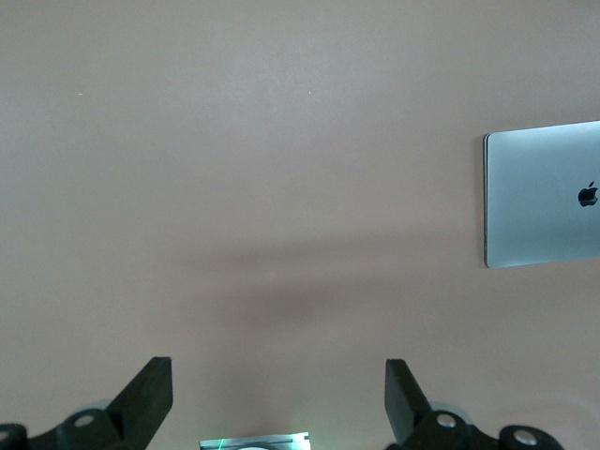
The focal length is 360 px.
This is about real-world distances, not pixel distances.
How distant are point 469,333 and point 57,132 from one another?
2.333 feet

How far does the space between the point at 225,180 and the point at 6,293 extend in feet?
1.319

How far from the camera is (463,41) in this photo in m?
0.505

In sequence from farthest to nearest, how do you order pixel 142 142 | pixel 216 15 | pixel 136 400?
pixel 142 142, pixel 216 15, pixel 136 400

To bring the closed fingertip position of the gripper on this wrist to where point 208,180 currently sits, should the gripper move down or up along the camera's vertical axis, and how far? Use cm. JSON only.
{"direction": "up", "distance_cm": 13.5}

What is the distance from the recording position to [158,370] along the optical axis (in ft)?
0.449

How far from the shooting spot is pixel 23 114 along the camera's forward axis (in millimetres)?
520

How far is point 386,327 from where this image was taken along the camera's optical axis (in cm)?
59.5

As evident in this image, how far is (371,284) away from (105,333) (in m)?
0.442

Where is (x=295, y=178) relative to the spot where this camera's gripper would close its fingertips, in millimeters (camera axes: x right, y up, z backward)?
(0, 138, -379)

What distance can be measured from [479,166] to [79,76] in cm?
59.5

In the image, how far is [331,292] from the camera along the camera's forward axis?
22.89 inches

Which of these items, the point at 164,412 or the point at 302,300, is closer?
the point at 164,412

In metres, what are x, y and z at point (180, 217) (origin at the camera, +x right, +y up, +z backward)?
(-0.187, 0.019, -0.553)

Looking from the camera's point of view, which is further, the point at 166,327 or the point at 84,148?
the point at 166,327

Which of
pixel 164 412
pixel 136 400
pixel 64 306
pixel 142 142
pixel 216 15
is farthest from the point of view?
pixel 64 306

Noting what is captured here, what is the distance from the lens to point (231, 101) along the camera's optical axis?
51.9cm

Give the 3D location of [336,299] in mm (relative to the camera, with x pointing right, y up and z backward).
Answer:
(53, -113, -584)

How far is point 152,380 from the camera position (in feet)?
0.428

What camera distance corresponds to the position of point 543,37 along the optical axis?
1.656 feet

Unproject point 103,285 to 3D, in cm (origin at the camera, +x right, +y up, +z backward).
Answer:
(-31.8, -9.0, -57.5)

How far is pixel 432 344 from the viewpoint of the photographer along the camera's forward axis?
60.2cm

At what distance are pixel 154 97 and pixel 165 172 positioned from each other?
107 mm

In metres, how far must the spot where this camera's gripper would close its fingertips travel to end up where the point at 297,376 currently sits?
0.485

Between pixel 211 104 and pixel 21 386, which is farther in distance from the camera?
pixel 21 386

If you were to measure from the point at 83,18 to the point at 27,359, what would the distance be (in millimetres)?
542

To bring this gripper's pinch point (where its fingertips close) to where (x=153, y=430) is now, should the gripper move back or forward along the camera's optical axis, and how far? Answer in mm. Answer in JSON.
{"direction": "back", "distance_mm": 34}
